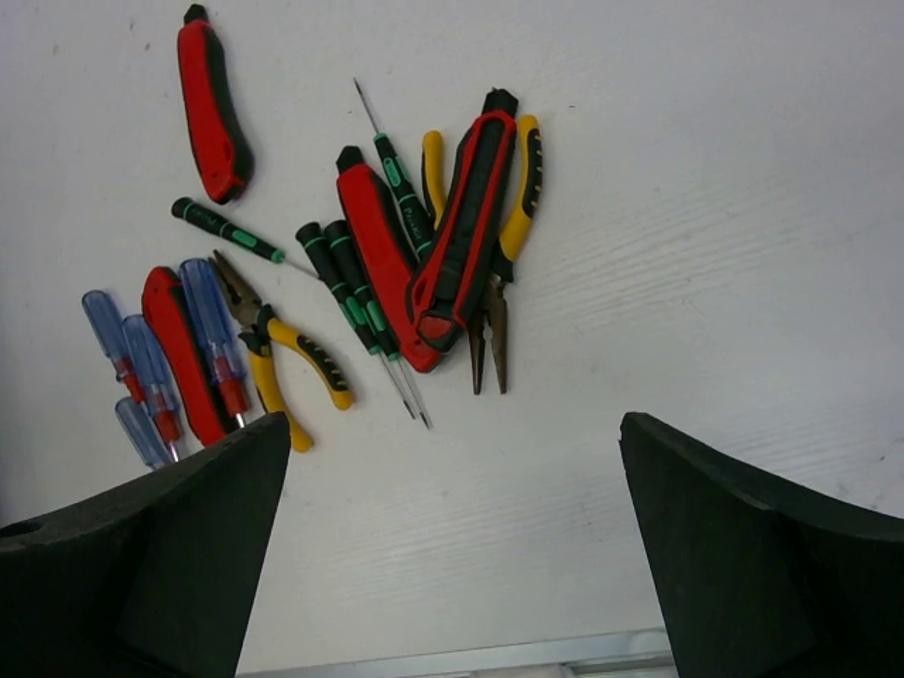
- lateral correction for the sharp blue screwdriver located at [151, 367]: 228 mm left
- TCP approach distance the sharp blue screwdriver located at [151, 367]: 183 mm
